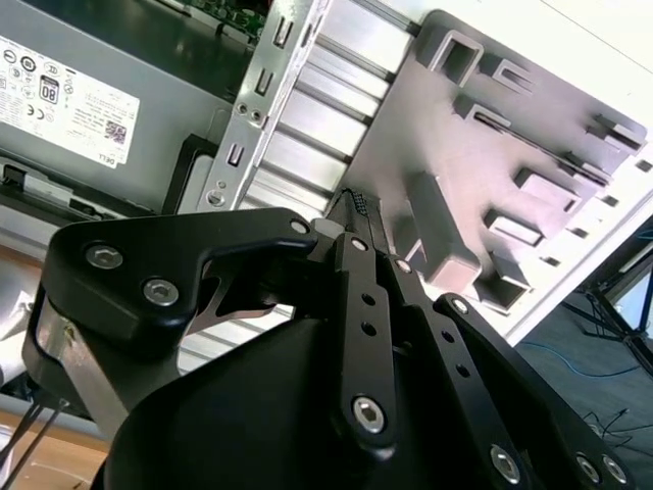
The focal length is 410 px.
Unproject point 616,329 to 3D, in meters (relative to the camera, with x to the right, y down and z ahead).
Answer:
(0.866, 0.260, 1.186)

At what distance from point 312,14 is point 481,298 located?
31.8 cm

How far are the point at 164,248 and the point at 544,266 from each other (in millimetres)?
431

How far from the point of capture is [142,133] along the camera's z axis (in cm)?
20.5

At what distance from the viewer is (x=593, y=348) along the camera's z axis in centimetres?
165.6

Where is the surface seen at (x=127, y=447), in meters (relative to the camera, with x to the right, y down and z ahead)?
(-0.026, 0.027, 0.053)

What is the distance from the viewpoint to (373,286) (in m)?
0.10

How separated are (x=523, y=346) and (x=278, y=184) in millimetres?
1604

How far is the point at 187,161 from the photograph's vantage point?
20.1cm

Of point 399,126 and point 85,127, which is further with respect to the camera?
point 399,126

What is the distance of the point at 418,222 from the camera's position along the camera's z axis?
0.34 metres

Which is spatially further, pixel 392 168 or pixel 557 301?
pixel 557 301

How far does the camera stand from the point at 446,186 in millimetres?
375

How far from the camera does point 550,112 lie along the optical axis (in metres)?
0.34

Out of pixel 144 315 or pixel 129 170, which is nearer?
pixel 144 315

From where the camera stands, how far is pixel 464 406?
0.246 ft

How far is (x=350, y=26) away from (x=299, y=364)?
30.5 cm

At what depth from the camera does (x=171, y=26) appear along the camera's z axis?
263mm

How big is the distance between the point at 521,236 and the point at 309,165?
8.44 inches

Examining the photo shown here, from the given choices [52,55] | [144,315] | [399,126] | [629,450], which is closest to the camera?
[144,315]

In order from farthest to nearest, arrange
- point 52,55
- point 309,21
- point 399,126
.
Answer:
point 399,126
point 52,55
point 309,21

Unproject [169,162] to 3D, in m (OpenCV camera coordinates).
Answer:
(-0.082, -0.042, 0.213)

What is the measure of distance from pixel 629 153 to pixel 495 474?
0.36 m
